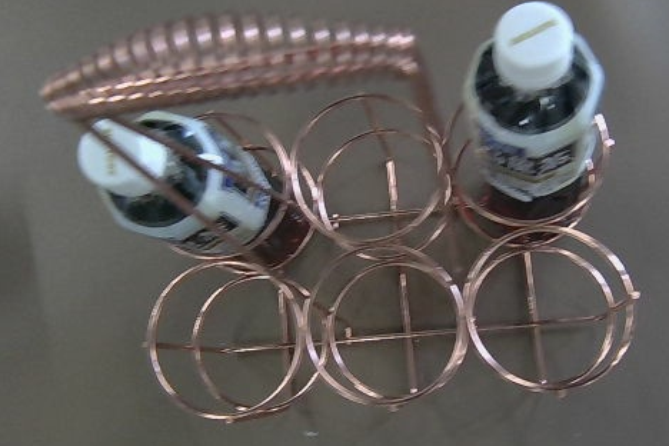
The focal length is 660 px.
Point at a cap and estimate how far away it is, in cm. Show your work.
Location: (532, 37)
Opposite edges: (533, 2), (533, 90)
Size in the image = 90 - 2 = 88 px
Physical size ≈ 3.7 cm
Distance = focal length · physical size / size in the image = 660 · 3.7 / 88 = 27.8 cm
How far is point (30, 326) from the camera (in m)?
0.487
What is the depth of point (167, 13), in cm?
52.5
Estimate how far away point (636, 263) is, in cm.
46.1
